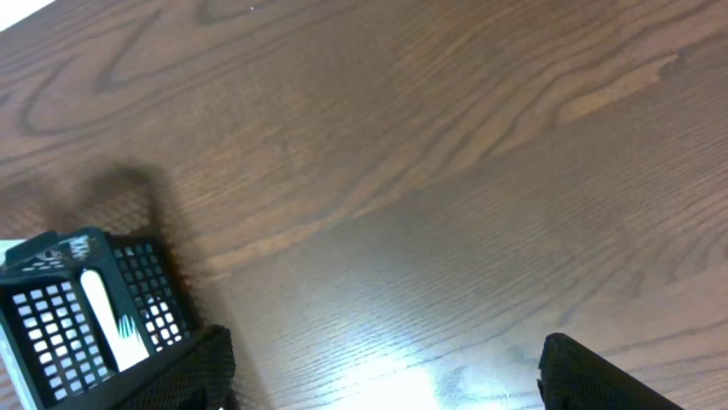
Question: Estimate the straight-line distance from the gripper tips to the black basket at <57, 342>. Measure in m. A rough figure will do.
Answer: 0.45 m

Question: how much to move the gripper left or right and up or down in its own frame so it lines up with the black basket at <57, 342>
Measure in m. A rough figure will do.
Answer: 0.33 m left / 0.21 m down

